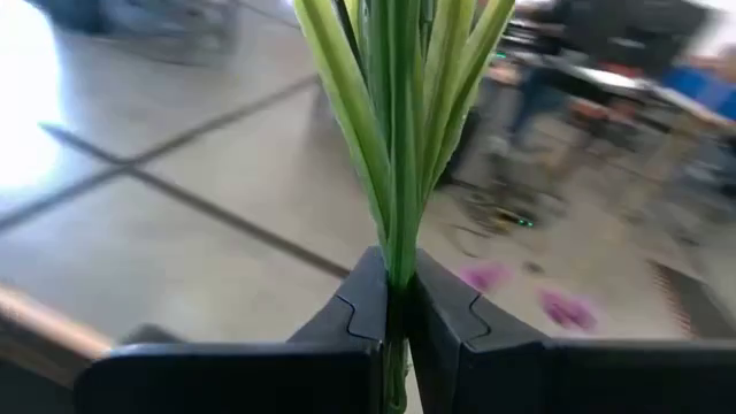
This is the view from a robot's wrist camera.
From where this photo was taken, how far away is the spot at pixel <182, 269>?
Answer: 58.7 in
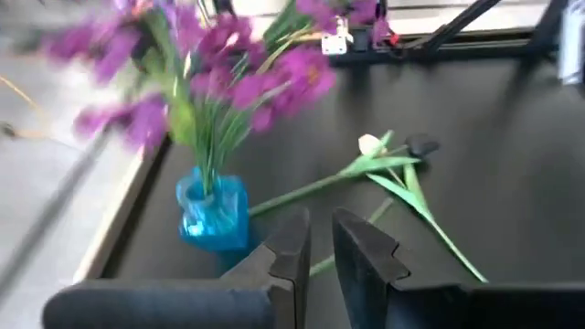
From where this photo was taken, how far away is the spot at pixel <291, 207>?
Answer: 16.5 in
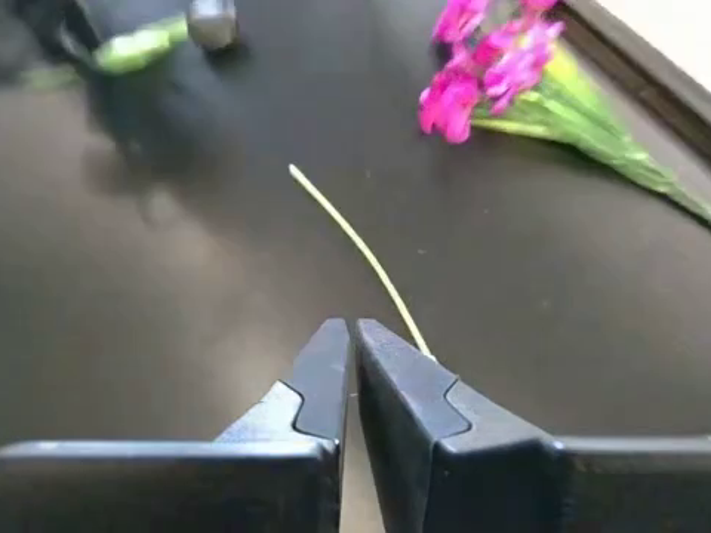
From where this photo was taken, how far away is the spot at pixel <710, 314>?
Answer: 12.8 in
